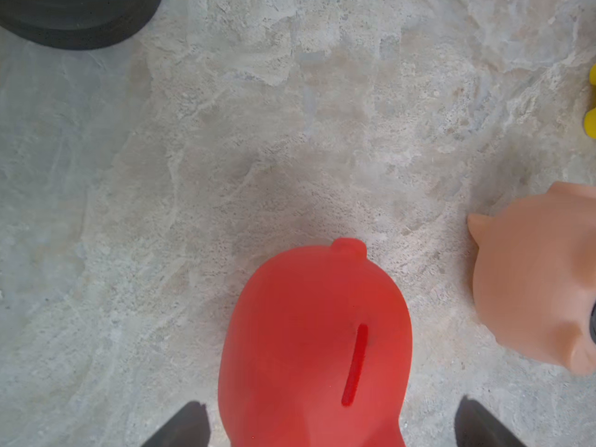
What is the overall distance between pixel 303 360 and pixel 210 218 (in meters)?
0.120

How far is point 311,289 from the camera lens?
0.462ft

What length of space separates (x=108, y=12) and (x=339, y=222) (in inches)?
7.20

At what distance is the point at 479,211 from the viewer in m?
0.251

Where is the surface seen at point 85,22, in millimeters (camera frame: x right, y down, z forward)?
(-119, -107, 197)

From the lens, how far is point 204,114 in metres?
0.217

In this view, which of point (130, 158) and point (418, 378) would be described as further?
point (418, 378)

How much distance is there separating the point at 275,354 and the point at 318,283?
0.034 m

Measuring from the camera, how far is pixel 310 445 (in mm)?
120

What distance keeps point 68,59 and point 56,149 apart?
0.051 m

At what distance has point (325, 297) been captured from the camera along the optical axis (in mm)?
137

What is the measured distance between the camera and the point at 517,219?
0.191 m

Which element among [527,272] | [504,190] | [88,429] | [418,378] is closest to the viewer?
[527,272]

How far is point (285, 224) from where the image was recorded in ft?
0.729

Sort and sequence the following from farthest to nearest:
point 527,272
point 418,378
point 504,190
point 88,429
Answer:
point 504,190
point 418,378
point 88,429
point 527,272

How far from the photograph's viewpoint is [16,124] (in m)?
0.199

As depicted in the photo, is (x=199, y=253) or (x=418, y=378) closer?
(x=199, y=253)

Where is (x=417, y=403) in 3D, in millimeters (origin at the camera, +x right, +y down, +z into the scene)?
(95, 133, 232)

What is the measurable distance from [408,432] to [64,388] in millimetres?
232

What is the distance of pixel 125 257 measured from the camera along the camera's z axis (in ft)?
0.672

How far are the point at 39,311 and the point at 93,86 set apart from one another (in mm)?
128

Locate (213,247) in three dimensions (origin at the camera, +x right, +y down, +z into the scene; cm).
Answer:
(-5.4, 1.5, 21.3)

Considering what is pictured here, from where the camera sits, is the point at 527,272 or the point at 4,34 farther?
the point at 4,34
